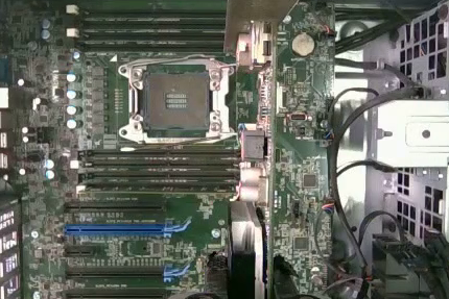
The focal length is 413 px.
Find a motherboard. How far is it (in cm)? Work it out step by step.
Pixel: (157, 100)
Endpoints: (10, 171), (326, 166)
Size in the image = sqrt((326 - 10)^2 + (171 - 166)^2) = 316 px
True size ≈ 28.7 cm
Distance = focal length * true size / size in the image = 413 * 28.7 / 316 = 37.5 cm
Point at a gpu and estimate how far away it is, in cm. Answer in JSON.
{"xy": [245, 292], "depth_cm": 12.9}
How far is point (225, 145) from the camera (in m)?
0.372
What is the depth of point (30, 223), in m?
0.374
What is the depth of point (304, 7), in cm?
36.9
